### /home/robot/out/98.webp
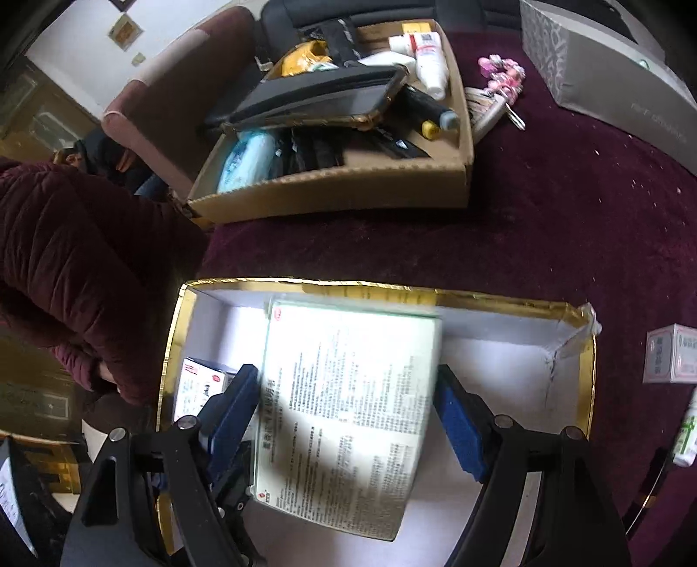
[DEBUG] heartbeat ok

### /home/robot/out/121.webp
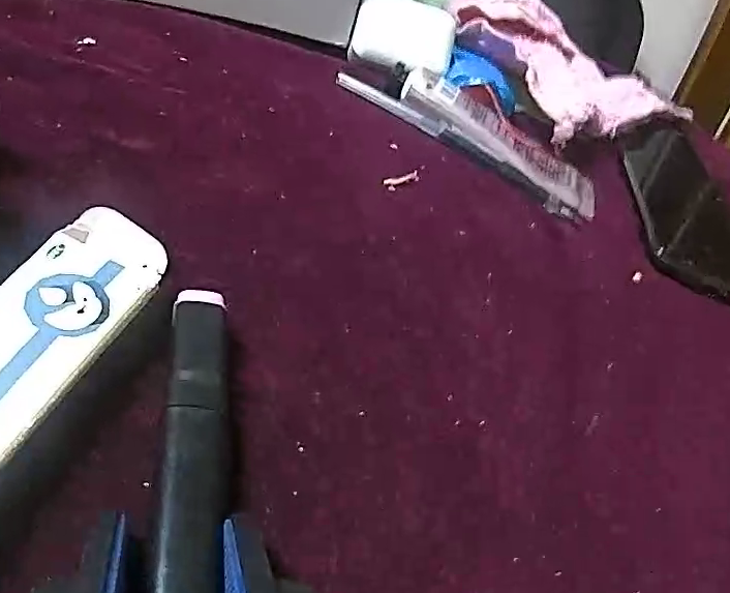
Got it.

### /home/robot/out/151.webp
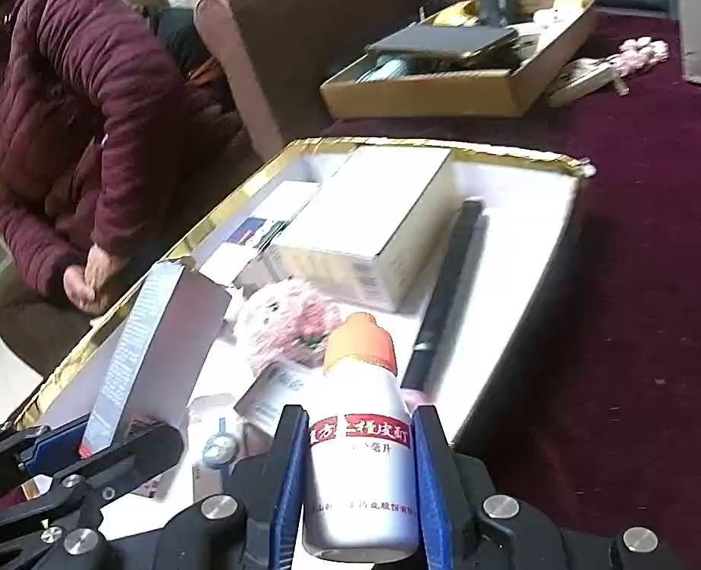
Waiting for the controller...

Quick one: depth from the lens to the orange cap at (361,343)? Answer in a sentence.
It's roughly 0.129 meters from the lens.
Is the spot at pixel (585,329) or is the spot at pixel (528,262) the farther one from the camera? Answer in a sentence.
My answer is the spot at pixel (528,262).
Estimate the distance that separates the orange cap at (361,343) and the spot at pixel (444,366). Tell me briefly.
roughly 0.099 meters
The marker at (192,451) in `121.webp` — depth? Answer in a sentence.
It's 0.120 meters away.
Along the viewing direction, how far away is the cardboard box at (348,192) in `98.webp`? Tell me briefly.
Roughly 0.137 meters from the viewpoint.
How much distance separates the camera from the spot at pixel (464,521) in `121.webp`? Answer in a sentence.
That's 0.149 meters.
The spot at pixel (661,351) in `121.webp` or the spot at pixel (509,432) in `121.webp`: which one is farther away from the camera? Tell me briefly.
Farther: the spot at pixel (661,351) in `121.webp`
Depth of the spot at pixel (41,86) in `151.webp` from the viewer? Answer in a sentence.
I'd say 0.488 meters.
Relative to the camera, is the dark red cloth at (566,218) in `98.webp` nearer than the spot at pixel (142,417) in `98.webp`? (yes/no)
Yes
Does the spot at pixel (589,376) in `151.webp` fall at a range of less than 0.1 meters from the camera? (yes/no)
No
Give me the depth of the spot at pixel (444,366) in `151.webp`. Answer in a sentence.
It's roughly 0.217 meters from the lens.
